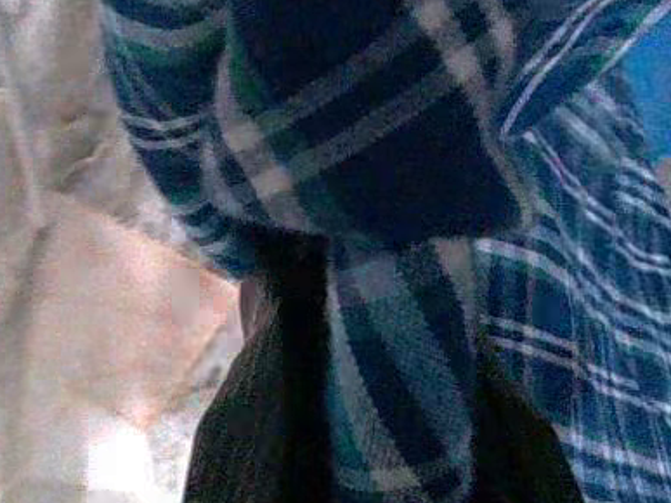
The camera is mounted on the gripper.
Taking the spot at column 396, row 450 as the reference, the spot at column 44, row 202 is farther away by 0.862 metres.
Taking the spot at column 139, row 47 as the reference, the spot at column 39, row 399 is farther away by 0.753 metres.
The spot at column 30, row 394 appears at a camera distance of 0.833 metres.
Looking through the camera, the spot at column 167, row 424 is about 0.805 metres away.
From where the picture was taken, the spot at column 212, row 361 is about 0.830 metres away.
The Euclidean distance from the spot at column 39, row 399 to the spot at column 212, row 361 measures 0.217 metres.
